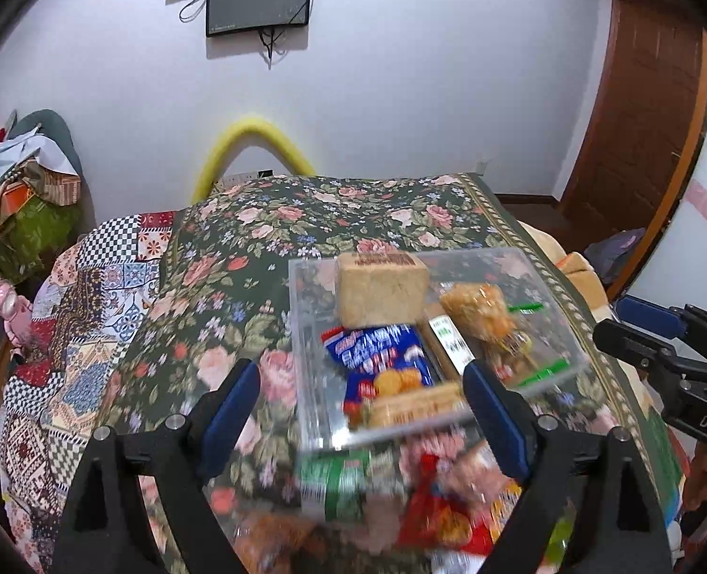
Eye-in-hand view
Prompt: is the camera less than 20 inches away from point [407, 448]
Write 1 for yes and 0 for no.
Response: 1

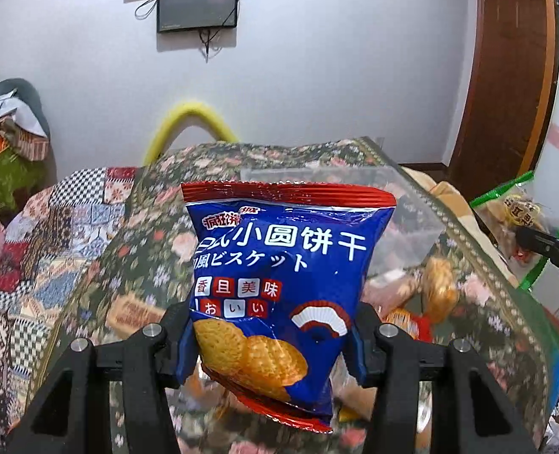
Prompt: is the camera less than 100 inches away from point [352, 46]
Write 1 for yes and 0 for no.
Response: 1

